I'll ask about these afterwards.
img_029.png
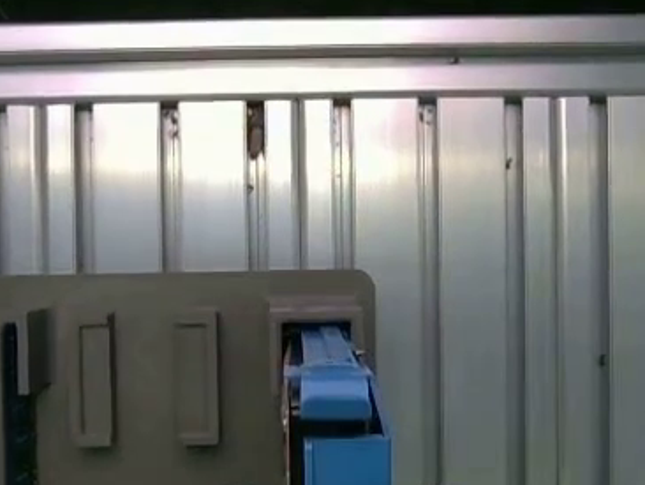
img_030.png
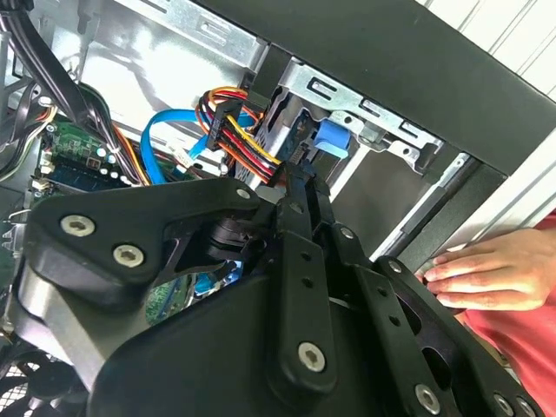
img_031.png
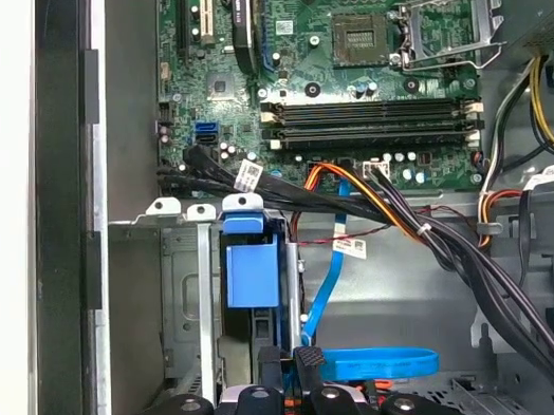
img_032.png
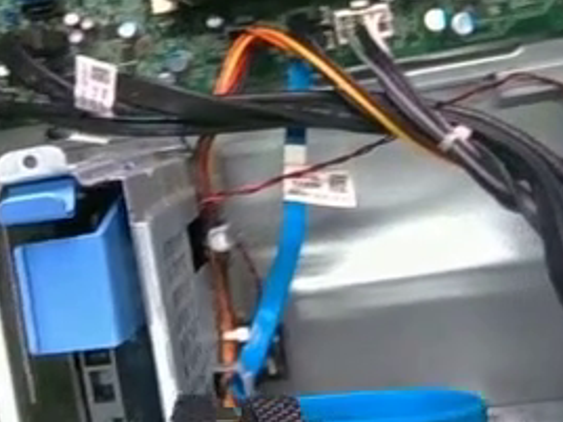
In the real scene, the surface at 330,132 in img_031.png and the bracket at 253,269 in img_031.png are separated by 16.7 centimetres, point to point.
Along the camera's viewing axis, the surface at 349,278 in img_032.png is 34.9 centimetres out.
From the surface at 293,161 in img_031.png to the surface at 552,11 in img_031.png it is 18.3 centimetres.
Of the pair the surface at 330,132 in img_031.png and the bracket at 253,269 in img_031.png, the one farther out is the surface at 330,132 in img_031.png.
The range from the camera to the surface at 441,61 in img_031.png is 32.3 centimetres.
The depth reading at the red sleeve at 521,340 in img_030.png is 61.9 centimetres.
